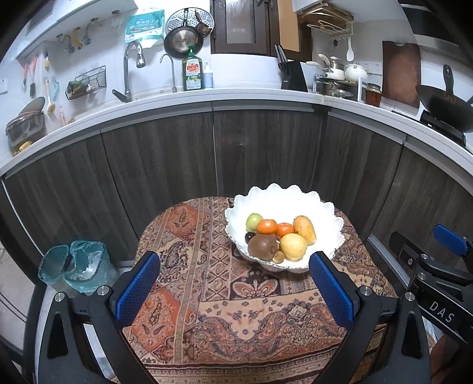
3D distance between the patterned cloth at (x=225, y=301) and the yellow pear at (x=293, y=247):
17cm
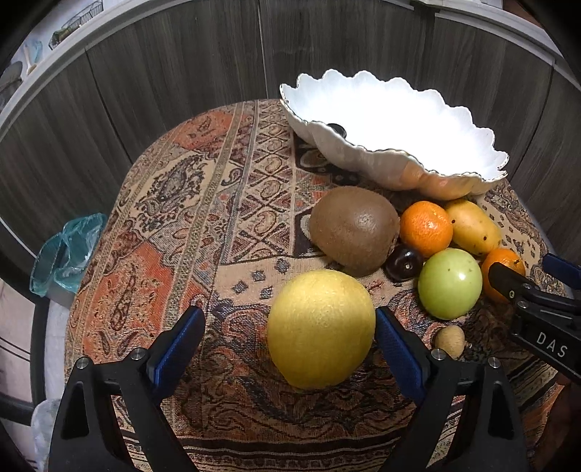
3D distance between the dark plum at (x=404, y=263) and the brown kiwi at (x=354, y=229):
5cm
